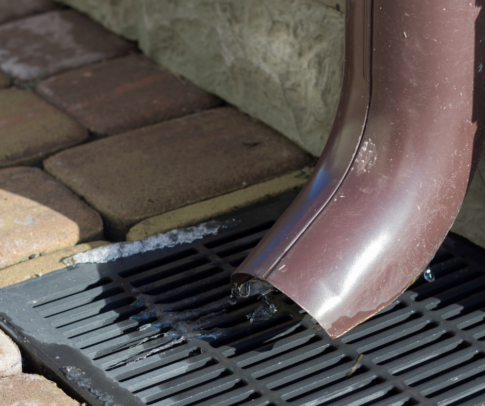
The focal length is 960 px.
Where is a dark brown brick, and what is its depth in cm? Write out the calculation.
Position in the image: (174, 165)
Edge pixels: (64, 183), (293, 144)
Span in the image = √((293 − 64)² + (183 − 144)²) = 232 px
Actual span ≈ 16.8 cm
Depth = focal length × actual span ÷ span in the image = 960 × 16.8 ÷ 232 = 69.5 cm
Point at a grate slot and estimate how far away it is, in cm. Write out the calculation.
Position in the image: (177, 376)
Edge pixels: (129, 388), (225, 367)
Span in the image = √((225 − 129)² + (388 − 367)²) = 98 px
Actual span ≈ 5.3 cm
Depth = focal length × actual span ÷ span in the image = 960 × 5.3 ÷ 98 = 51.9 cm
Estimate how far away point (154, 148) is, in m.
0.710
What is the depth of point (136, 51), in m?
0.884
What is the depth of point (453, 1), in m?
0.489
